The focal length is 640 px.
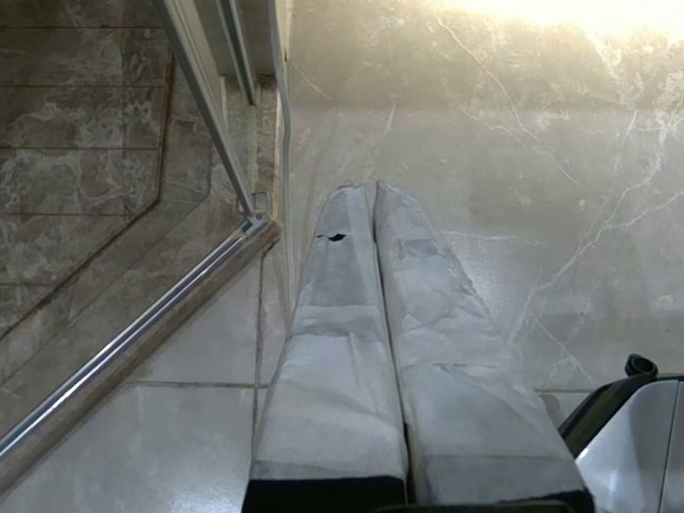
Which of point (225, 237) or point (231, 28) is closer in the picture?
point (231, 28)

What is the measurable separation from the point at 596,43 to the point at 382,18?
0.836 feet

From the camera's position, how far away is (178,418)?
657 millimetres

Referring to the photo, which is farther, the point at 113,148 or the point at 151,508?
the point at 113,148

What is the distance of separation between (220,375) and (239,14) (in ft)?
1.173

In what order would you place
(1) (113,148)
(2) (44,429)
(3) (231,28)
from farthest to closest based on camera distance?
(1) (113,148) > (2) (44,429) > (3) (231,28)

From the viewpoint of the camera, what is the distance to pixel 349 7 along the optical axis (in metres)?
0.771

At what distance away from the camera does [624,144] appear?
2.445 ft

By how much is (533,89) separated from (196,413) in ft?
1.711

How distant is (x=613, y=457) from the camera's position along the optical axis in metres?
0.434

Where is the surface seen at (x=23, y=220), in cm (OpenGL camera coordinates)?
(-34.2, 3.8, -68.2)

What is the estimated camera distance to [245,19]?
0.595m

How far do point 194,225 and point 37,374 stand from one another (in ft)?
0.702

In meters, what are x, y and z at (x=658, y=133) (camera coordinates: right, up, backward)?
(0.361, 0.141, -0.750)

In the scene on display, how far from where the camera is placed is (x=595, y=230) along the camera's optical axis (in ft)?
2.364

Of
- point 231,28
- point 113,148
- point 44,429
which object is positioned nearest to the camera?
point 231,28

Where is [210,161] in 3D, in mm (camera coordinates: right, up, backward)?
(-146, 105, -711)

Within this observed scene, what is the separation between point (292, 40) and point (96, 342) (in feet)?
1.343

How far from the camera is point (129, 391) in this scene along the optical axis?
0.662 meters

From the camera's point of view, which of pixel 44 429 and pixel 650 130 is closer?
pixel 44 429

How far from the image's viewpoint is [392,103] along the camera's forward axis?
2.445 feet

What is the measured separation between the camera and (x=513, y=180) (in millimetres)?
730

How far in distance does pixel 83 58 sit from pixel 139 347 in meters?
0.346
